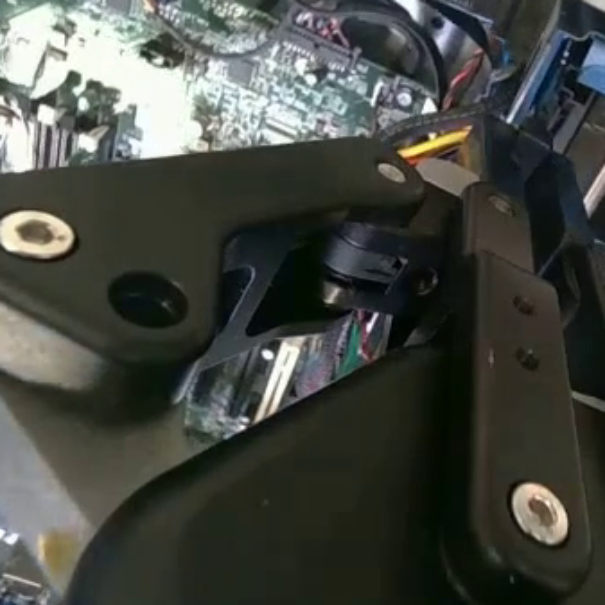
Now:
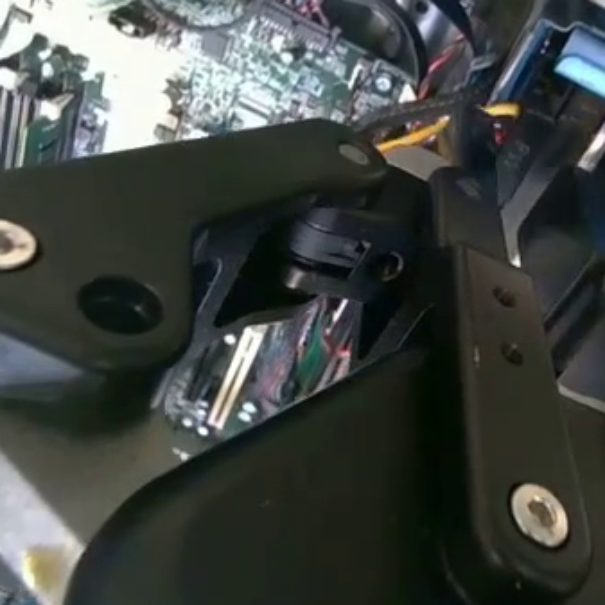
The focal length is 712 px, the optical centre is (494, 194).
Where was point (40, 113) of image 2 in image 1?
[78, 146]
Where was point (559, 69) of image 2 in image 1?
[581, 78]
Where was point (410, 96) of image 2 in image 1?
[431, 108]
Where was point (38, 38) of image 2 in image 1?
[72, 75]
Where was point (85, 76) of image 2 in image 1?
[118, 108]
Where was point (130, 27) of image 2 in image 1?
[159, 59]
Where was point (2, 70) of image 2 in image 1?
[42, 107]
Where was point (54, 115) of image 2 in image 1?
[92, 147]
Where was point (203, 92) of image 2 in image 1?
[232, 117]
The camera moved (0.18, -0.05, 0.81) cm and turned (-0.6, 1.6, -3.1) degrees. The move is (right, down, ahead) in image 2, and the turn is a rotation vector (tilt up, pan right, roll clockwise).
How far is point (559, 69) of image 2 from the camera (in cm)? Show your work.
Same point in image 1: (581, 78)
Lens distortion: small
Without the rotation = (581, 78) rotated by (0.6, -1.6, 3.1) degrees = (567, 75)
Parallax in x = 567 - 559 = 8 px, too small to triangulate
Estimated depth: about 14.4 cm
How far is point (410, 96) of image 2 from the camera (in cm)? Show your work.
Same point in image 1: (431, 108)
Lens distortion: small
Without the rotation = (431, 108) rotated by (0.6, -1.6, 3.1) degrees = (416, 96)
Parallax in x = 416 - 410 = 6 px, too small to triangulate
Estimated depth: about 29.8 cm
